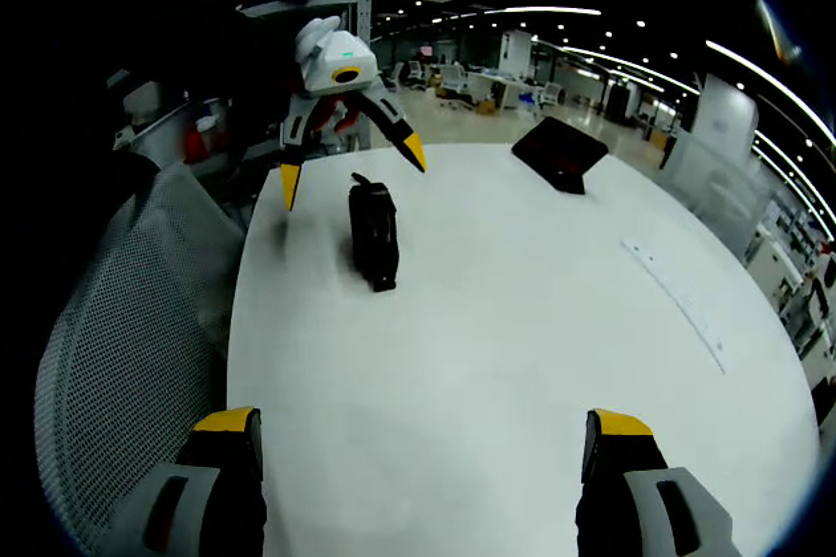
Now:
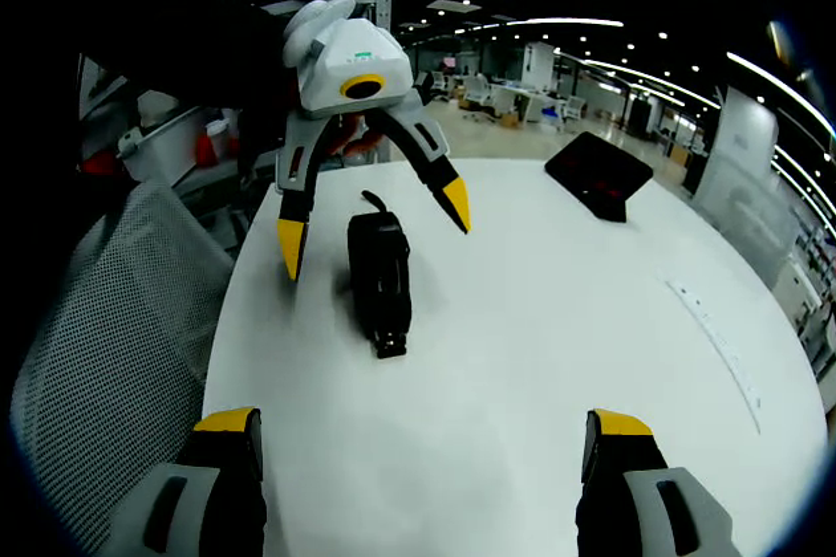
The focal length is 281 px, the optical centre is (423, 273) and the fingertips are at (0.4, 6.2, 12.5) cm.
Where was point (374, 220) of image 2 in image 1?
[368, 188]
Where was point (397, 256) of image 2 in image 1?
[388, 210]
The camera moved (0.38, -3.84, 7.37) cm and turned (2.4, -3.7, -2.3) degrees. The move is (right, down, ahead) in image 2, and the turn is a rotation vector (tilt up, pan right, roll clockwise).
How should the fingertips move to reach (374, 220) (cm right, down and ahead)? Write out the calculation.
Match in image 1: (368, 188)
Lens distortion: too large to triangulate
Depth by eye ≈ 21.8 cm
Right of the camera = (x - centre x) × depth / focal length = (374 - 423) × 21.8 / 281 = -3.8 cm
Down from the camera = (y - centre y) × depth / focal length = (220 - 273) × 21.8 / 281 = -4.1 cm
From the fingertips = (right, down, depth) - fingertips = (-3.8, -4.1, 21.8) - (0.4, 6.2, 12.5) = (-4.2, -10.3, 9.3) cm
Between the fingers? no
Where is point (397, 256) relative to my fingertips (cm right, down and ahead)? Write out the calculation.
Match in image 1: (388, 210)
Lens distortion: small
Corrected for the turn = (388, 210) rotated by (-2.4, 3.7, 2.3) degrees = (409, 222)
Parallax in y = 222 - 256 = -34 px
Pixels from centre = 222 - 273 = -51 px
Depth = (focal length × move down - pixels from centre × move ahead) / parallax = (281 × (-3.84) - (-51) × 7.37) / (-34) = (-1079.04 - (-375.87)) / (-34) = -703.17 / (-34) = 20.7 cm
Right of the camera = (x - centre x) × depth / focal length = (397 - 423) × 20.7 / 281 = -1.9 cm
Down from the camera = (y - centre y) × depth / focal length = (256 - 273) × 20.7 / 281 = -1.3 cm
From the fingertips = (right, down, depth) - fingertips = (-1.9, -1.3, 20.7) - (0.4, 6.2, 12.5) = (-2.3, -7.5, 8.2) cm
Between the fingers? no
